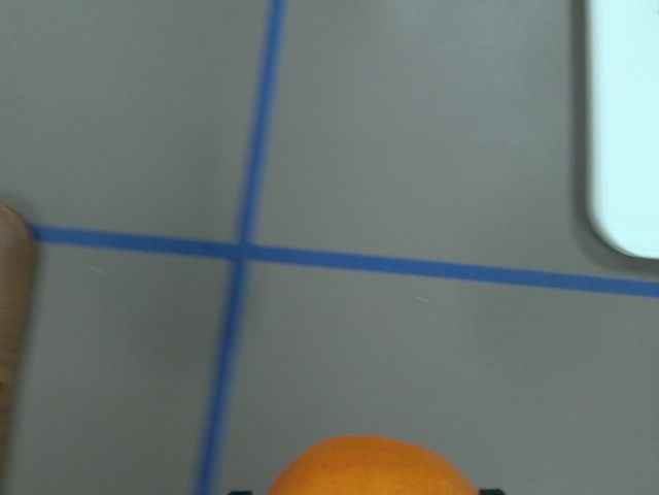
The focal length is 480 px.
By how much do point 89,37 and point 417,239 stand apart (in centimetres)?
22.1

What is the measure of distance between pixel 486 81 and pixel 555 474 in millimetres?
216

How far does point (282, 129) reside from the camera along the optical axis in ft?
0.88

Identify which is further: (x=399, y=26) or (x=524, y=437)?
(x=399, y=26)

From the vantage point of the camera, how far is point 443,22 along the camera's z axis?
27.9 cm

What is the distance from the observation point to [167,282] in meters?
0.26

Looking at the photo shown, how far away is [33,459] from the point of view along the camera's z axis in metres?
0.25

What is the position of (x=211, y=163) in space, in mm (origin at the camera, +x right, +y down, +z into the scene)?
(-66, -48, 265)

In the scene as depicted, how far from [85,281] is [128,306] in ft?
0.09

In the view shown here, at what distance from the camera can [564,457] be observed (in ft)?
0.81

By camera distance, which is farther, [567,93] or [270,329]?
[567,93]

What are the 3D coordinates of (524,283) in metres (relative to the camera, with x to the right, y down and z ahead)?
(0.105, 0.018, 0.258)

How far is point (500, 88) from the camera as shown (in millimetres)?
275

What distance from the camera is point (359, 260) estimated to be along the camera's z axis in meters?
0.26

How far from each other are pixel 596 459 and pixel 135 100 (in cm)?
31.5

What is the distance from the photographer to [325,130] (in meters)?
0.27

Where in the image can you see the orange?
(373, 470)
